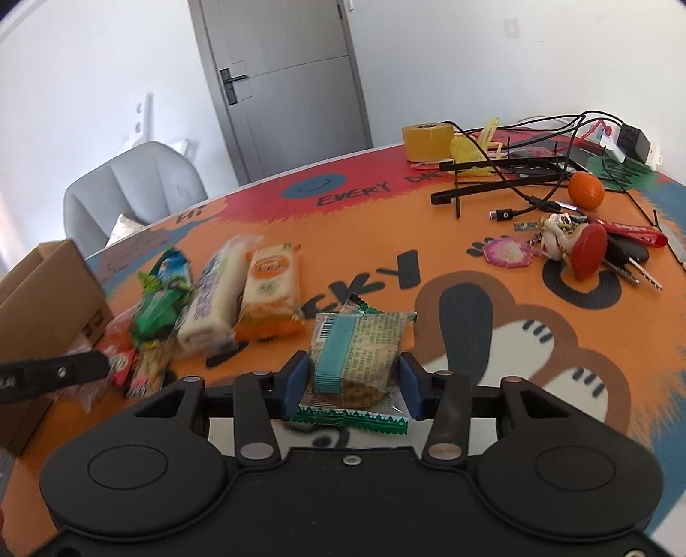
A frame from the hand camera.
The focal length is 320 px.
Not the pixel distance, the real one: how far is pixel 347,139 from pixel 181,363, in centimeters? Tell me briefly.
In the real scene, pixel 347,139 and pixel 181,363 are separated by 196.0 cm, point to point.
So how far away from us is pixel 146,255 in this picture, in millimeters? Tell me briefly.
The depth of pixel 146,255 is 391 mm.
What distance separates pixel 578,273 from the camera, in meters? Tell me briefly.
Seen from the camera, pixel 578,273 lies at a depth of 0.188 m.
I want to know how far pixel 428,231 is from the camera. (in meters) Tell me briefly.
Looking through the camera, pixel 428,231 is about 0.284 m away.
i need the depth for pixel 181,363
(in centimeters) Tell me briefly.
The distance between the lens and pixel 181,363 is 20.5 cm.
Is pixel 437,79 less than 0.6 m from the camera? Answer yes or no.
no
